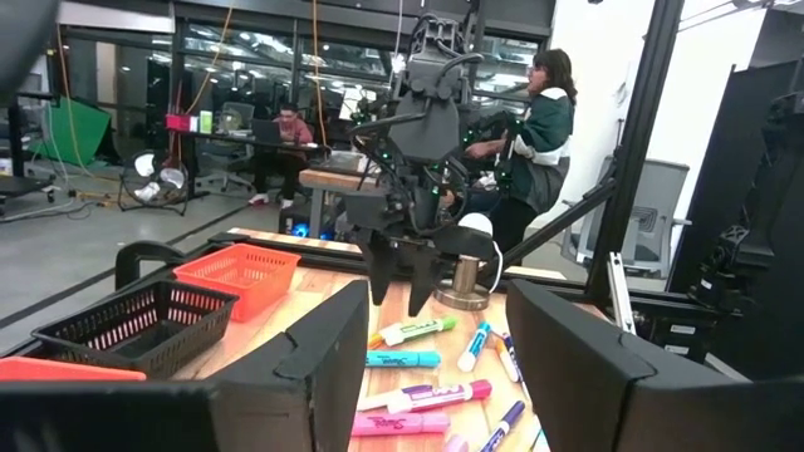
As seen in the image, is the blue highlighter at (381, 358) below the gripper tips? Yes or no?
yes
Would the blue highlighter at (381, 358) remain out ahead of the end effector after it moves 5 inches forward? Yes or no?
yes
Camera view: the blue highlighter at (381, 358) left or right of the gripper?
left
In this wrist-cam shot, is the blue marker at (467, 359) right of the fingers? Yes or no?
yes
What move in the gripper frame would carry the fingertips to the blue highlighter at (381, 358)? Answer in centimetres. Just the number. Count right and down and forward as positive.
(-3.9, 24.9, 30.0)
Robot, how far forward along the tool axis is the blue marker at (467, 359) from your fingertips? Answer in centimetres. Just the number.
31.9
